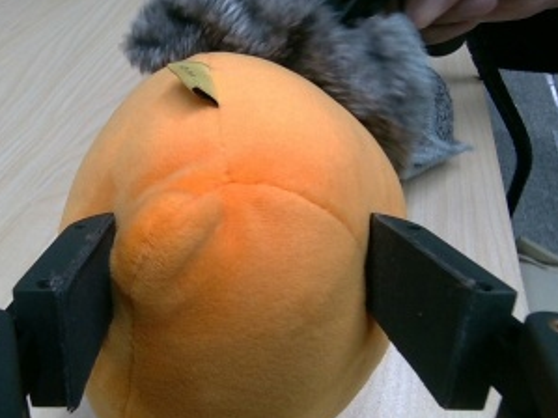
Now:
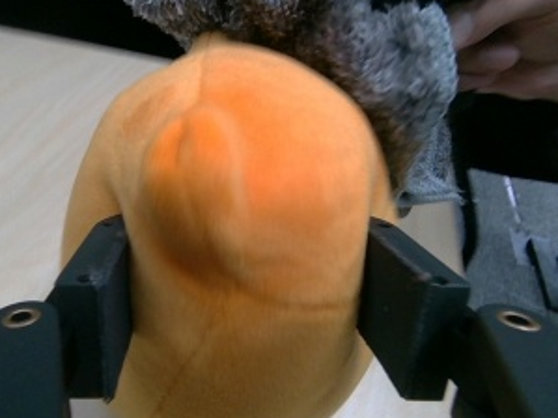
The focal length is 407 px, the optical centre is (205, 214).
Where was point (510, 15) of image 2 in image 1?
out of view
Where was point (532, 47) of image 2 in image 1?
out of view
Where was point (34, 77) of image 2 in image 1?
[34, 20]
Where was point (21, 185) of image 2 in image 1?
[37, 125]
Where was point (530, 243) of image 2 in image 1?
out of view
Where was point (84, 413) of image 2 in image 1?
hidden
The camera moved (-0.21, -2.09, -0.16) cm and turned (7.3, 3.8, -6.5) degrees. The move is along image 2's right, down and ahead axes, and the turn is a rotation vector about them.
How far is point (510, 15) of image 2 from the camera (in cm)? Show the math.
In image 1: out of view, so can't triangulate
Depth ≈ 15.7 cm
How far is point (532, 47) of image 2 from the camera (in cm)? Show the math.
In image 1: out of view, so can't triangulate
Depth ≈ 17.9 cm
